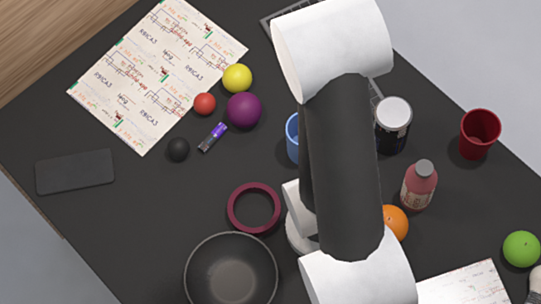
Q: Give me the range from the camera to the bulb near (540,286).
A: 4.9 ft
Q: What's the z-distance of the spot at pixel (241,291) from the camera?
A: 5.1 ft
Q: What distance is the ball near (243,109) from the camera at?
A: 5.3 ft
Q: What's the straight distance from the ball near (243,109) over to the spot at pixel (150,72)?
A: 0.8 ft
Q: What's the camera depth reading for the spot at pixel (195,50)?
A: 5.7 ft
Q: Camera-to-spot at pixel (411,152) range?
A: 5.4 ft
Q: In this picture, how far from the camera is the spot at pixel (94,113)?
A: 5.6 ft
